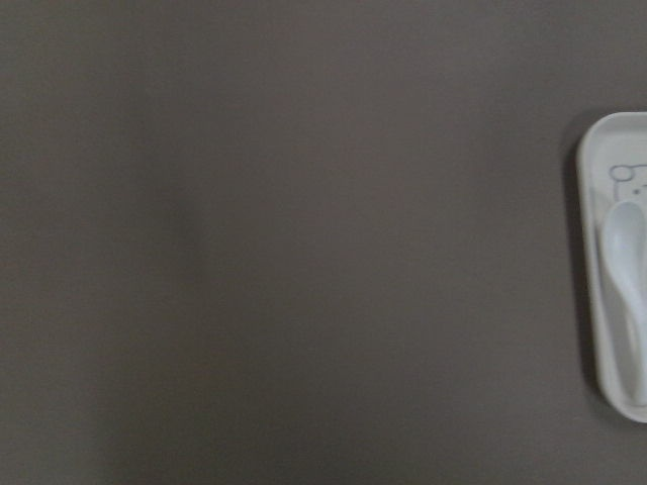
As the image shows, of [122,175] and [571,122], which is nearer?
[122,175]

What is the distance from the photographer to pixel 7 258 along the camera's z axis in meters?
0.30

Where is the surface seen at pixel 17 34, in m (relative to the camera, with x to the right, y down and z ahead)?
(-0.202, -0.139, 0.308)

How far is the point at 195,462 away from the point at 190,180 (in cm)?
18.8

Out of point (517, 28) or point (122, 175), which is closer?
point (122, 175)

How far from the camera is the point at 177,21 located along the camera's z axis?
1.042 feet

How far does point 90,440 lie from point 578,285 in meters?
0.35

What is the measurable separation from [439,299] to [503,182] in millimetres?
96

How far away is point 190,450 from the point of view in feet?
1.02

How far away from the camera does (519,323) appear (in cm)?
33.3

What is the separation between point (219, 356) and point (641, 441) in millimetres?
308

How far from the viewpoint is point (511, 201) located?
0.34 metres

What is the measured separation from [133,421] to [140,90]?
0.723ft

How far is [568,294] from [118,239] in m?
0.31

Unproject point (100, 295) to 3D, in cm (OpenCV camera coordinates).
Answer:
(-14.7, 3.3, 30.9)

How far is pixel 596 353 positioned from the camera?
33.5cm

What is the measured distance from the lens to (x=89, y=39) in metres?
0.31

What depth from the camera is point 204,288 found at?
31.6 centimetres

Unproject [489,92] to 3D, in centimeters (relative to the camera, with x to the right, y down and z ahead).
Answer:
(11.8, -10.9, 33.6)

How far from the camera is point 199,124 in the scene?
318mm
